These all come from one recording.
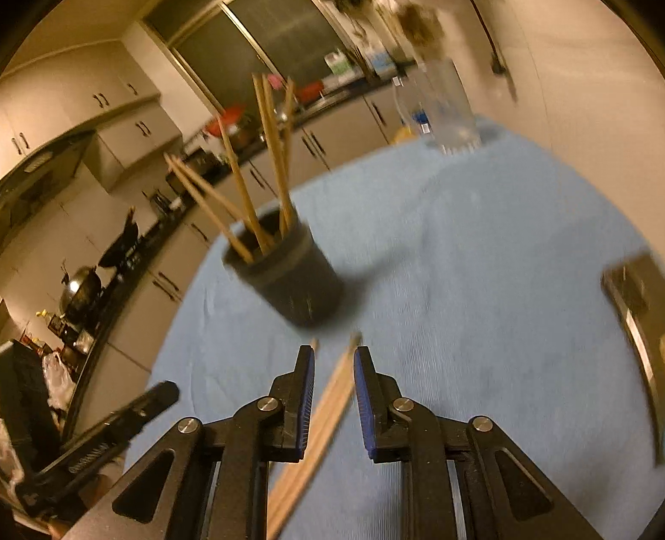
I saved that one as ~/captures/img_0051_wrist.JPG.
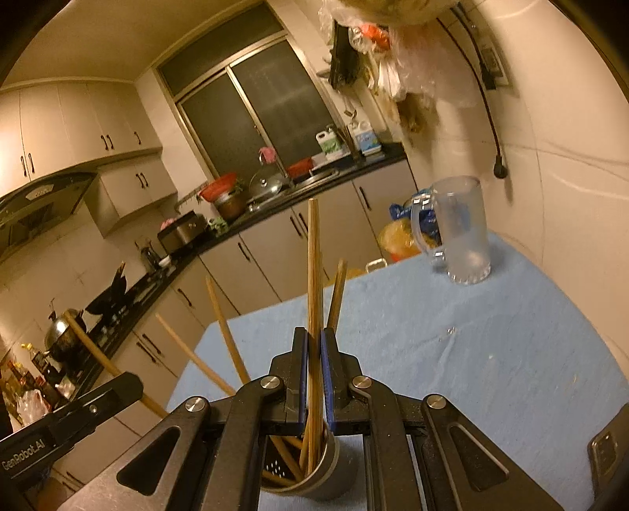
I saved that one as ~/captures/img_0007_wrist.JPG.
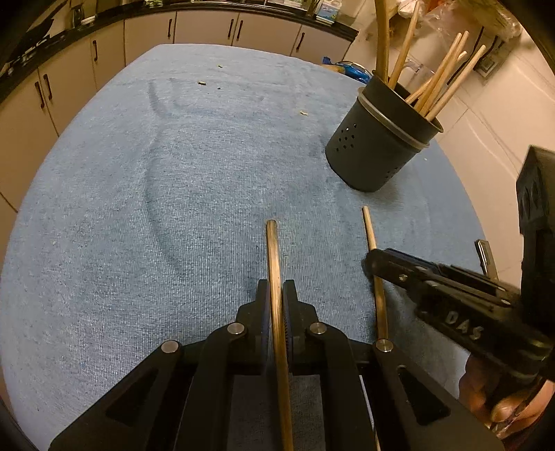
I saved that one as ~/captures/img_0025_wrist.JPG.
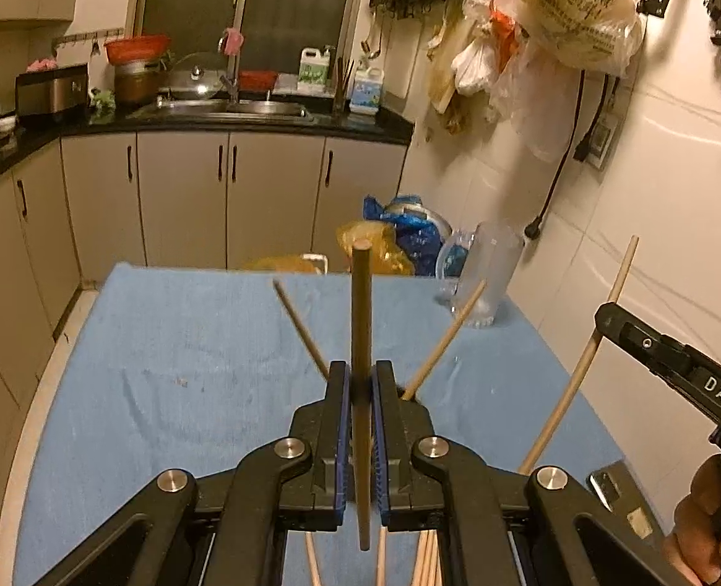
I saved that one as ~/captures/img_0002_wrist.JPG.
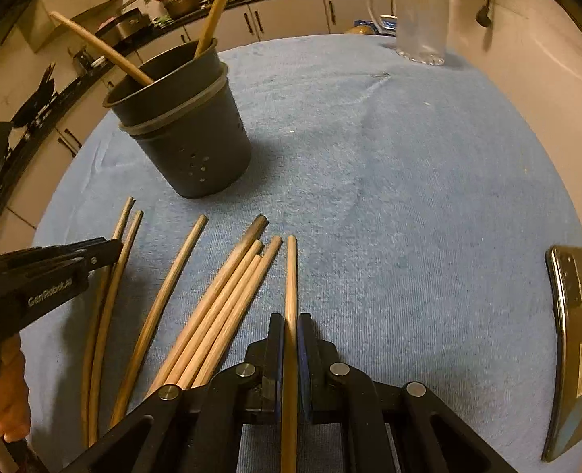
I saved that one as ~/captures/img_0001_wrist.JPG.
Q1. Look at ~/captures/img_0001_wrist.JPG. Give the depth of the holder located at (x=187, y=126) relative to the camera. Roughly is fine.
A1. Roughly 13 centimetres from the viewpoint.

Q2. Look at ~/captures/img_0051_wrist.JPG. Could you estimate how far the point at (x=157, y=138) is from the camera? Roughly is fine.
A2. It's 145 centimetres away.

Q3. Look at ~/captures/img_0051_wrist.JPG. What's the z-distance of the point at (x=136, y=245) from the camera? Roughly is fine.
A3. 114 centimetres from the camera.

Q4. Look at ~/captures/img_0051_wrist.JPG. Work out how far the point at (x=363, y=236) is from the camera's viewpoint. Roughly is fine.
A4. 32 centimetres from the camera.

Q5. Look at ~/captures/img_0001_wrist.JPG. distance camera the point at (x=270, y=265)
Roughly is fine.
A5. I'd say 14 centimetres.

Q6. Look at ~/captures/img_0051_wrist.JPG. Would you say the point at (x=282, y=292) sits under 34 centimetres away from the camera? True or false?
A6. true

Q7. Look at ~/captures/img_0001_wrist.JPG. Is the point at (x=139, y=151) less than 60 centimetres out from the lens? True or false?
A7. true

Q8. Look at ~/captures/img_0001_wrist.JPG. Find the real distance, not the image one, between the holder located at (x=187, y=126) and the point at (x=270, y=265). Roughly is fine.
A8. Around 10 centimetres, point to point.

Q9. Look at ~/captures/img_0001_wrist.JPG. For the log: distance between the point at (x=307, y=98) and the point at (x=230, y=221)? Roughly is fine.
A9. roughly 16 centimetres

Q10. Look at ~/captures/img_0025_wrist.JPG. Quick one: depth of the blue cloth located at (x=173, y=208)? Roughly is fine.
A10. 13 centimetres or so.

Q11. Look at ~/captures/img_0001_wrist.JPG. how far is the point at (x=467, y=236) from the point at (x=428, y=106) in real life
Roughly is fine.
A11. approx 15 centimetres

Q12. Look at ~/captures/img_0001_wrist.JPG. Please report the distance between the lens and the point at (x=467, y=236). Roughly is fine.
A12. The camera is 13 centimetres from the point at (x=467, y=236).

